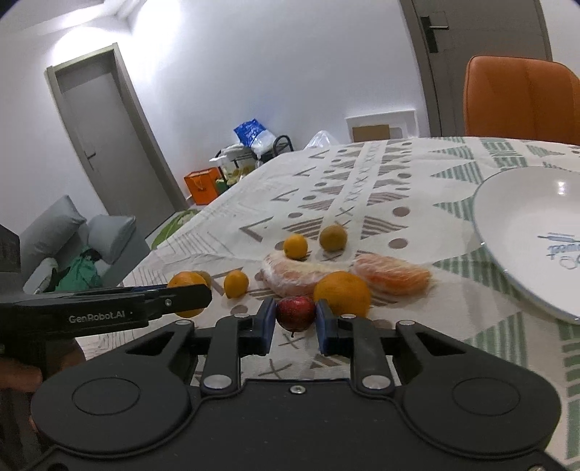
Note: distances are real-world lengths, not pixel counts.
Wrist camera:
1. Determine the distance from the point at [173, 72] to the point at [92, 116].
Approximately 2.9 ft.
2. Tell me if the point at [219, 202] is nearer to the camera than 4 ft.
Yes
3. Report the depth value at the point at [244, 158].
I'd say 6.6 ft.
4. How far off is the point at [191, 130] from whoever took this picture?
Looks like 7.4 ft.
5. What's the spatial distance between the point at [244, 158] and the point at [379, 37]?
They're about 4.4 ft apart.
